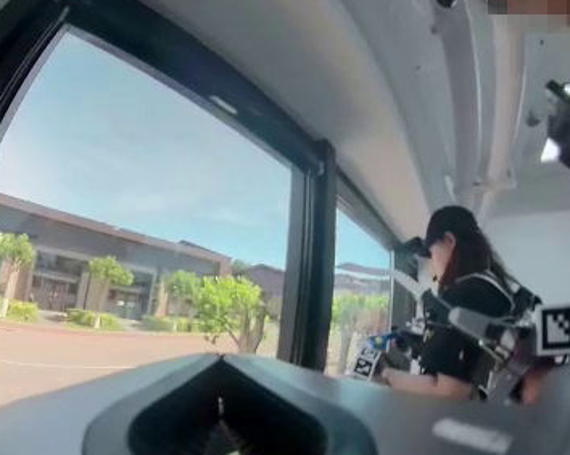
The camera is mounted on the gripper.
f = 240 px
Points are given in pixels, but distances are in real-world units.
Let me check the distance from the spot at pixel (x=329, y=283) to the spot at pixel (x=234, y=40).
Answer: Approximately 70.1cm
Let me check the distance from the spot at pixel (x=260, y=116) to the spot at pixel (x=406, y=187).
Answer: Approximately 90.4cm
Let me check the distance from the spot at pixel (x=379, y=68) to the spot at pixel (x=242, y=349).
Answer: Approximately 83.3cm
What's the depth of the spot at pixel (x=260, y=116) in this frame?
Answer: Approximately 59.2cm
